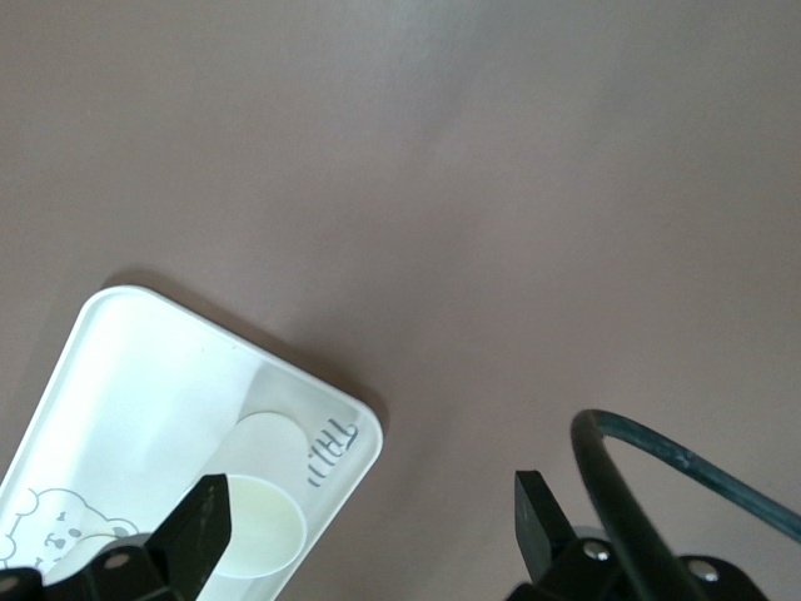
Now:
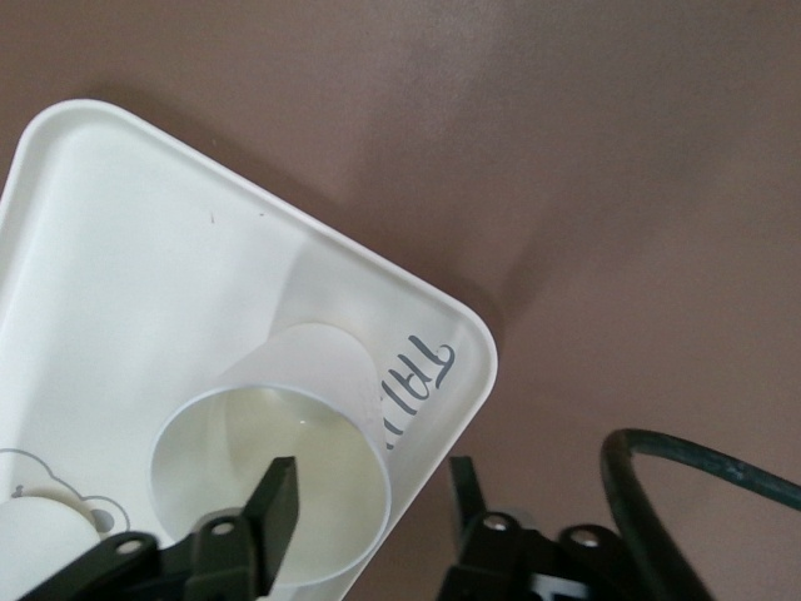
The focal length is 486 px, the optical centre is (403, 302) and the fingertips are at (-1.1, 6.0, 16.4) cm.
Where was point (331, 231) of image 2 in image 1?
[277, 360]
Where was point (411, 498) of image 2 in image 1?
[329, 520]
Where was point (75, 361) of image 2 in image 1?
[109, 435]
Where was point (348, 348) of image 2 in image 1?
[288, 430]
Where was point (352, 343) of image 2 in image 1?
[291, 424]
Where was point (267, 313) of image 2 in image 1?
[236, 406]
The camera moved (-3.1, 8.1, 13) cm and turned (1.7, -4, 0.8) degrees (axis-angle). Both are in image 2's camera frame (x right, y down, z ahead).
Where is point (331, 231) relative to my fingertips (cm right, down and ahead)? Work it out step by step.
Same point in image 1: (277, 360)
Lens distortion: small
With the camera's turn undone = (277, 360) rotated by (-1.7, 4, -0.8) degrees = (313, 375)
Parallax in y = 375 - 231 = 144 px
Pixels from centre = 375 - 302 = 73 px
Depth = (focal length × move down - pixels from centre × move ahead) / parallax = (486 × 8.1 - 73 × 13) / 144 = (3936.6 - 949) / 144 = 2987.6 / 144 = 20.7 cm
Right of the camera = (x - centre x) × depth / focal length = (331 - 403) × 20.7 / 486 = -3.1 cm
Down from the camera = (y - centre y) × depth / focal length = (231 - 302) × 20.7 / 486 = -3.0 cm
From the fingertips = (right, down, depth) - fingertips = (-3.1, -3.0, 20.7) - (-1.1, 6.0, 16.4) = (-2.0, -9.0, 4.3) cm
Between the fingers? no
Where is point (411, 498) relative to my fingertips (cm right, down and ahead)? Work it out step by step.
Same point in image 1: (329, 520)
Lens distortion: small
With the camera's turn undone = (329, 520) rotated by (-1.7, 4, -0.8) degrees = (366, 537)
Parallax in x = 366 - 411 = -45 px
Pixels from centre = 366 - 403 = -37 px
Depth = (focal length × move right - pixels from centre × move ahead) / parallax = (486 × (-3.1) - (-37) × 13) / (-45) = (-1506.6 - (-481)) / (-45) = -1025.6 / (-45) = 22.8 cm
Right of the camera = (x - centre x) × depth / focal length = (411 - 403) × 22.8 / 486 = 0.4 cm
Down from the camera = (y - centre y) × depth / focal length = (498 - 302) × 22.8 / 486 = 9.2 cm
From the fingertips = (right, down, depth) - fingertips = (0.4, 9.2, 22.8) - (-1.1, 6.0, 16.4) = (1.5, 3.2, 6.4) cm
Between the fingers? no
